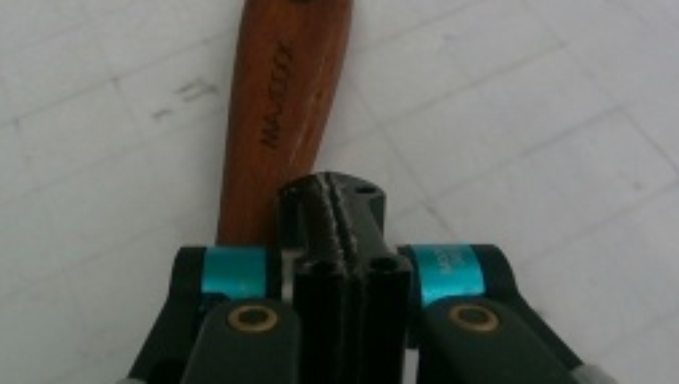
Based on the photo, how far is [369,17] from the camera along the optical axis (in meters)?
0.141

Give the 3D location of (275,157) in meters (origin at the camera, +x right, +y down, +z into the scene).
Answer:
(-0.011, -0.006, 0.098)

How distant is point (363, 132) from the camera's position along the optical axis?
0.415ft

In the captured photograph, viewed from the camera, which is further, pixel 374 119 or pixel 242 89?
pixel 374 119

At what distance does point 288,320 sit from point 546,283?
6.4 cm

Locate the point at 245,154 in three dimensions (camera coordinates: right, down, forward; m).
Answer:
(-0.016, -0.006, 0.098)

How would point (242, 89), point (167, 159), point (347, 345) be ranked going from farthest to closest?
point (167, 159)
point (242, 89)
point (347, 345)

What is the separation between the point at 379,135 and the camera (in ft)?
0.414

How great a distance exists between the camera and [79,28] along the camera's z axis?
135 millimetres

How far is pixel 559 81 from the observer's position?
0.443 ft

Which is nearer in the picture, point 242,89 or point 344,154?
point 242,89

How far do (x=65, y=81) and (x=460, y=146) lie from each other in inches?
3.51

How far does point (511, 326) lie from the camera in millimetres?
70

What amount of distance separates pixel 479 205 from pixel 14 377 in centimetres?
9.4

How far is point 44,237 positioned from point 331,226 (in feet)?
0.210

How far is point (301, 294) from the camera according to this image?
7.5 cm

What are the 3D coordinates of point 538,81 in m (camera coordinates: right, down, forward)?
(0.043, -0.024, 0.135)

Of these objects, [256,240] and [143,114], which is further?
[143,114]

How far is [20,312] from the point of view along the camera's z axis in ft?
0.343

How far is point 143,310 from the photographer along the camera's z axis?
10.7 cm

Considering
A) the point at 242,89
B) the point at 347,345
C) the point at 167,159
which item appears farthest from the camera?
the point at 167,159

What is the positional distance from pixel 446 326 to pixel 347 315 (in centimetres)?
1.4
